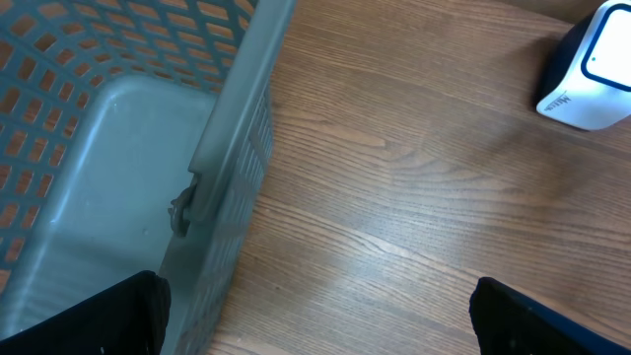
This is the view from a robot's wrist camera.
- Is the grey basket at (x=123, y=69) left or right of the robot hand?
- Confirmed: left.
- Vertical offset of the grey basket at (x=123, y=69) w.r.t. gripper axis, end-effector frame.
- I'd say 21mm up.
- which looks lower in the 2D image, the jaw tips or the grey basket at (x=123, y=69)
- The jaw tips are lower in the 2D image.
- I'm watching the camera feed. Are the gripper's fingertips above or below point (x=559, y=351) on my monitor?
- In the picture, the gripper's fingertips are above point (x=559, y=351).
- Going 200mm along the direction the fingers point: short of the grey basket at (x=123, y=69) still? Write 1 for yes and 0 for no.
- 1
